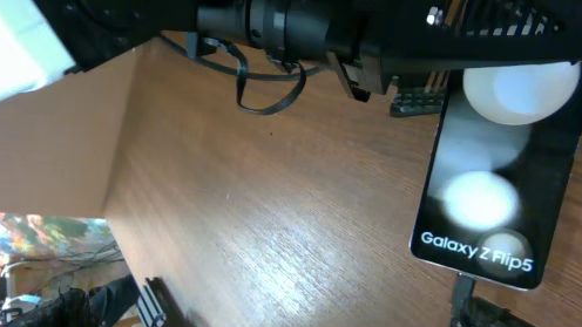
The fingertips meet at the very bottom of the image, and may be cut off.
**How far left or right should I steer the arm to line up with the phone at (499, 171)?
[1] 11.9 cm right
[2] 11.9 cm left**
1

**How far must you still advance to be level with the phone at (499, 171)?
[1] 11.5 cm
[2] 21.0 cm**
1

